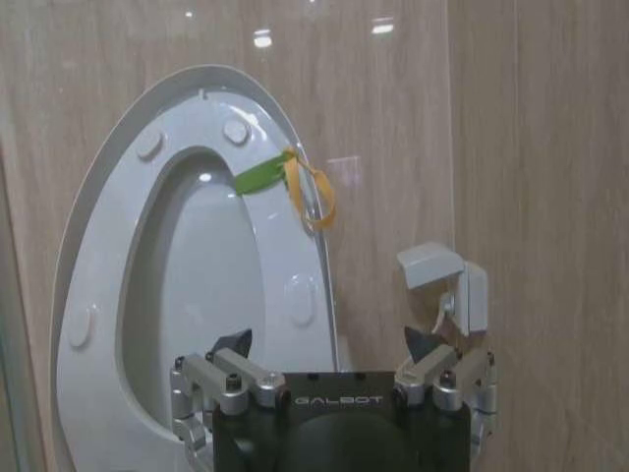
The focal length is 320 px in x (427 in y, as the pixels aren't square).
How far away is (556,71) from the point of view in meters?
0.434

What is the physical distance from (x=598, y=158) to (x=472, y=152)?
29.5cm

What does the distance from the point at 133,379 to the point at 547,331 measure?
62.2 cm

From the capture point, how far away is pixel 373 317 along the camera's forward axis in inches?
30.78

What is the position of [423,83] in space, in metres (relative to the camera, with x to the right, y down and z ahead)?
(0.245, -0.278, 0.742)

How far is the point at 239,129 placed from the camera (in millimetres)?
489

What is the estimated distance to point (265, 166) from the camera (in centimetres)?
45.7

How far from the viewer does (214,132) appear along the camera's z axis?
499mm

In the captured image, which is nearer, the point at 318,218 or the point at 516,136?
the point at 318,218

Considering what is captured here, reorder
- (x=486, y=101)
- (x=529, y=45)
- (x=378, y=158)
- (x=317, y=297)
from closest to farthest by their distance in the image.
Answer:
(x=317, y=297)
(x=529, y=45)
(x=486, y=101)
(x=378, y=158)

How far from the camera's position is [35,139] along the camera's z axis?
0.813 meters

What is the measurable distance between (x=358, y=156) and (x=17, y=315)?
3.030 feet

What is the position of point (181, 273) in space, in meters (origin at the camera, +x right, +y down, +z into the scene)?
(-0.214, 0.036, 0.504)

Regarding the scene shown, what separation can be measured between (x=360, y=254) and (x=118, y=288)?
50.2 centimetres

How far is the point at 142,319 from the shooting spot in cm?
49.6

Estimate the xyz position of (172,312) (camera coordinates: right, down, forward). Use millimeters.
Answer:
(-225, 80, 498)

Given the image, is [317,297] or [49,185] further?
[49,185]

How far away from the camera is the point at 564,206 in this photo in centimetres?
43.2

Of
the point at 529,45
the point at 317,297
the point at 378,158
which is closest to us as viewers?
the point at 317,297

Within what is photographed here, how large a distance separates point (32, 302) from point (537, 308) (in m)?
1.126

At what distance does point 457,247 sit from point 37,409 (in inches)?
43.24

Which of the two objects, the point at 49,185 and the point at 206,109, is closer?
the point at 206,109

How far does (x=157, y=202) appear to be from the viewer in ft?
1.665
